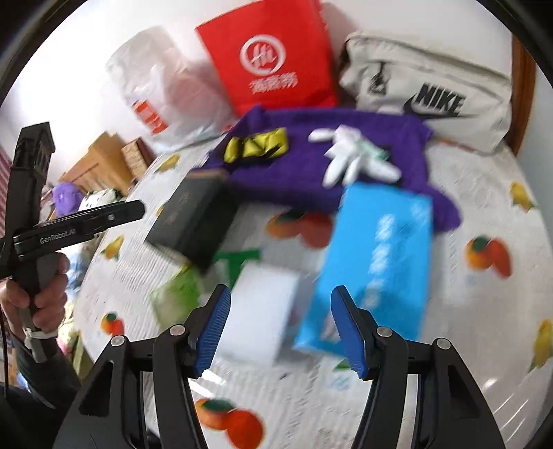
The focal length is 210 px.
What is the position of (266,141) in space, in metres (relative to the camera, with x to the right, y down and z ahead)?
(-0.023, -0.157, 0.334)

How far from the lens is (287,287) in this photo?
17.3 cm

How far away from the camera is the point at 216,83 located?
401mm

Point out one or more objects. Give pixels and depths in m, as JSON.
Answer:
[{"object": "white box", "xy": [266, 311], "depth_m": 0.157}, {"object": "blue tissue box", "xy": [376, 259], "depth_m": 0.147}]

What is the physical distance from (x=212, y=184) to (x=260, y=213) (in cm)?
7.4

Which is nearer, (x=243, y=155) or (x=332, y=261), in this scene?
(x=332, y=261)

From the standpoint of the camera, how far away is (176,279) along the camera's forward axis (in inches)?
8.84

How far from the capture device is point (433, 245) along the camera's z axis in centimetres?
19.2

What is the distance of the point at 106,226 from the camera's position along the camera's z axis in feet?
0.44

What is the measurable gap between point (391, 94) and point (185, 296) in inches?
16.47

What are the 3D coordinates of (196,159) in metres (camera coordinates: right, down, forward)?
(-0.185, -0.166, 0.422)

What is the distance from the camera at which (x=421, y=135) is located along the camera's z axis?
0.824ft

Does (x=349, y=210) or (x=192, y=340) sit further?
(x=349, y=210)

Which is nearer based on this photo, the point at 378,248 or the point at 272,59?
the point at 378,248

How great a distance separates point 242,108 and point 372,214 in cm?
39.8

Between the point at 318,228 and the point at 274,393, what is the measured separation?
18.7 cm

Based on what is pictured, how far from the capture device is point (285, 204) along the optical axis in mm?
269

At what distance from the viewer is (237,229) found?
0.28m
